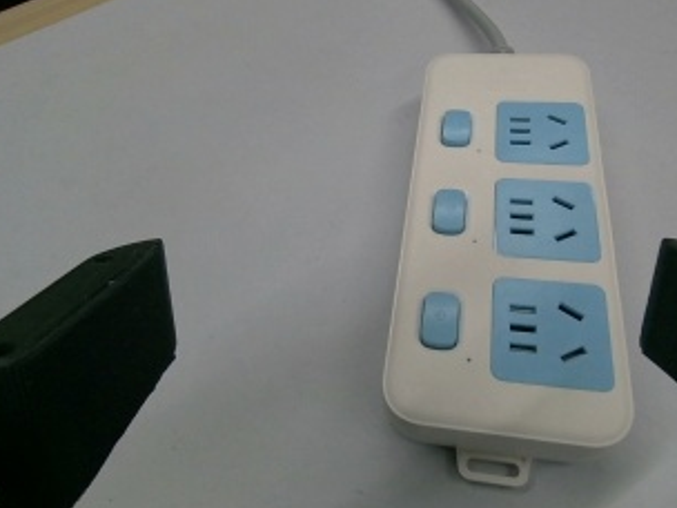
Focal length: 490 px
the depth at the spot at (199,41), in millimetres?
300
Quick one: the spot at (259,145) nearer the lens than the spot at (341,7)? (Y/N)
Y
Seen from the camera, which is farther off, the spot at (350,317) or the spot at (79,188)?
spot at (79,188)
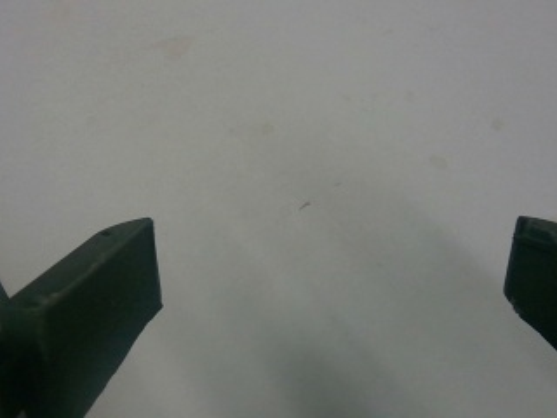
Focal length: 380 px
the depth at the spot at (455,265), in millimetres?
156
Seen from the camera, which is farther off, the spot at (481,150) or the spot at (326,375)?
spot at (481,150)
